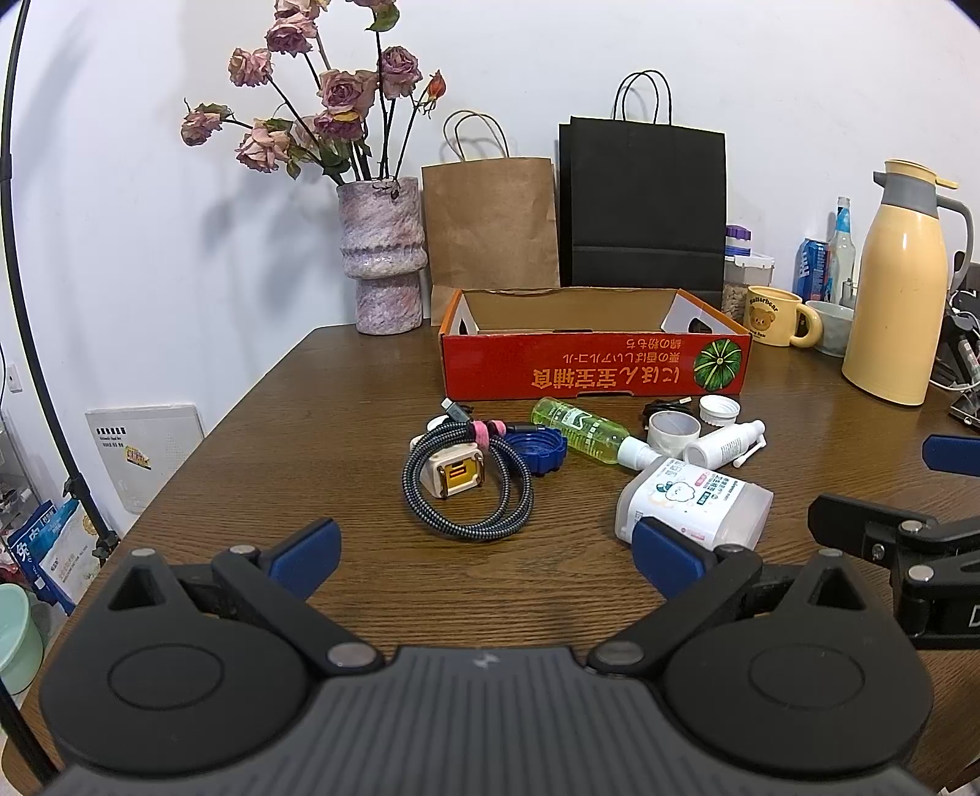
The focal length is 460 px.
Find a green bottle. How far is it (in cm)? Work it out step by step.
Position in the image: (593, 435)
Opposite edges: (587, 454), (604, 418)
Apparent size = √((604 − 587)² + (454 − 418)²) = 40 px
Physical size ≈ 3.2 cm
Distance = focal length × physical size / apparent size = 460 × 3.2 / 40 = 36.8 cm
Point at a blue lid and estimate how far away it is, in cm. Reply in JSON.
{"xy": [542, 449], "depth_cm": 36.6}
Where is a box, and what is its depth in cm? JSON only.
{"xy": [563, 341], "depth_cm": 43.7}
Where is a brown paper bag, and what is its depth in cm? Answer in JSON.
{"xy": [491, 233], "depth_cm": 67.9}
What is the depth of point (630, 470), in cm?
34.6
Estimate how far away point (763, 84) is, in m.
0.589
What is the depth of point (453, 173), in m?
0.657
